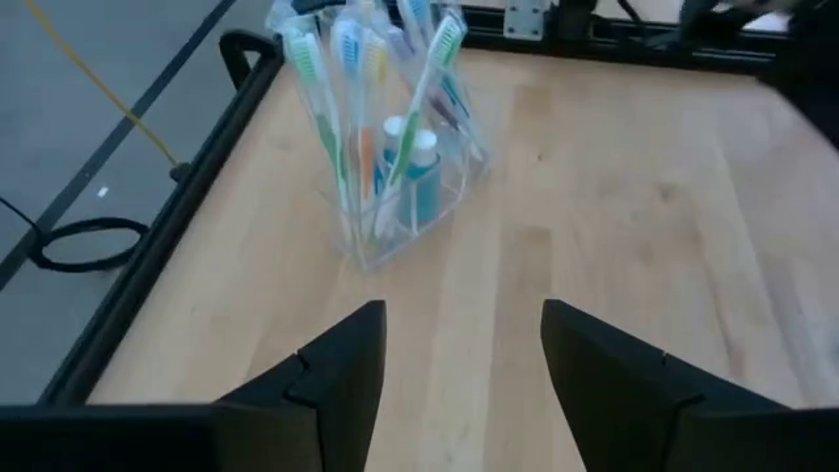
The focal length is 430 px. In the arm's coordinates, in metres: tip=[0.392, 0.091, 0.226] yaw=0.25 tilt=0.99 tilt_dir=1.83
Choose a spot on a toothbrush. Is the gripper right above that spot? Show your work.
Toothbrush: pixel (450, 33)
Where the gripper would land: (441, 465)
Gap right in the image: about 0.008 m
Gap up in the image: about 0.229 m
Image right, in the arm's axes = (cos(yaw), sin(yaw)) = (cos(0.25), sin(0.25)) = (0.969, 0.247)
Image up, in the arm's axes = (-sin(yaw), cos(yaw)) = (-0.247, 0.969)
Move = gap right * image right + gap up * image up = 0.008 * (0.969, 0.247) + 0.229 * (-0.247, 0.969) = (-0.049, 0.224) m
New position = tip + move = (0.392, 0.091) + (-0.049, 0.224) = (0.343, 0.315) m
Length of the move = sqrt((-0.049)^2 + 0.224^2) = 0.229 m
Lined up (within 0.02 m)? 0.229 >= 0.02, so no
